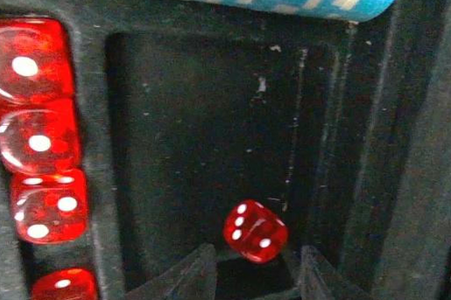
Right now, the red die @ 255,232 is 1 centimetre from the gripper tips.
